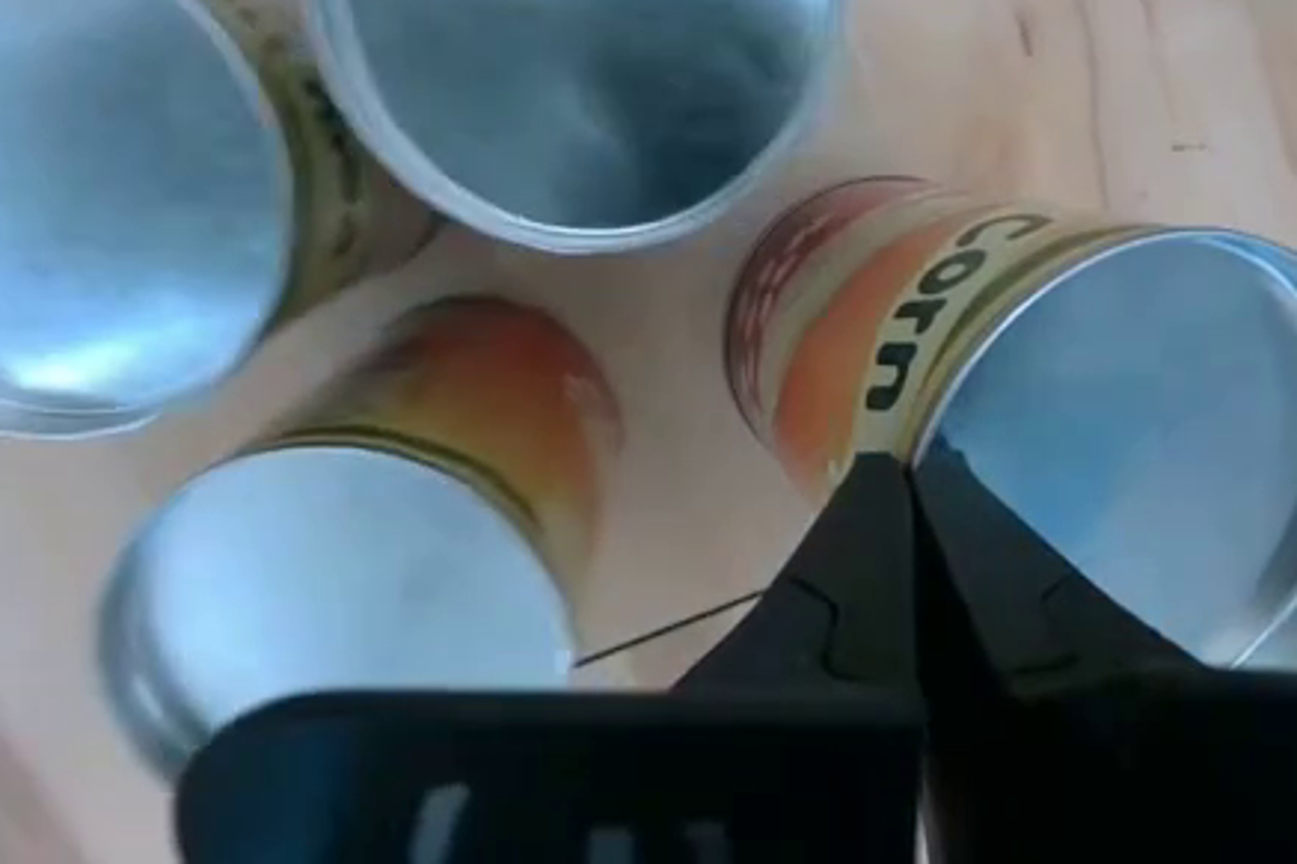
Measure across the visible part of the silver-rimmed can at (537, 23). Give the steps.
True size ≈ 6.5 cm
Edges: (313, 23), (841, 23)
Size in the image = 841 − 313 = 528 px
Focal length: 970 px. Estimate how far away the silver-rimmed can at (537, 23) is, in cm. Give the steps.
Distance = focal length × true size ÷ size in the image = 970 × 6.5 ÷ 528 = 11.9 cm
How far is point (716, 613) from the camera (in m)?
0.257
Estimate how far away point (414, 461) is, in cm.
13.1
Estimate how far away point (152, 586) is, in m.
0.132
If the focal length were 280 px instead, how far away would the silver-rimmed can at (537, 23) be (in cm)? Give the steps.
Distance = focal length × true size ÷ size in the image = 280 × 6.5 ÷ 528 = 3.4 cm
